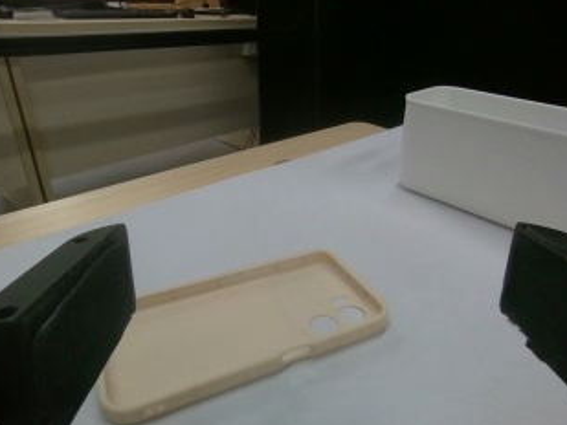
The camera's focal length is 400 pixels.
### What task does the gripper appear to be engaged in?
The gripper appears to be approaching a beige phone case in order to pick it up.

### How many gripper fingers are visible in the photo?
Two gripper fingers are visible.

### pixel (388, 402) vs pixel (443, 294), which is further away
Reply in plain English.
Pixel (443, 294), it's more distant.

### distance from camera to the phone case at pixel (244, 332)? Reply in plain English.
About 23.8 cm.

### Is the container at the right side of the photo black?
No, the container at the right side is white.

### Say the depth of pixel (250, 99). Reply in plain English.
Looks like 184.6 cm.

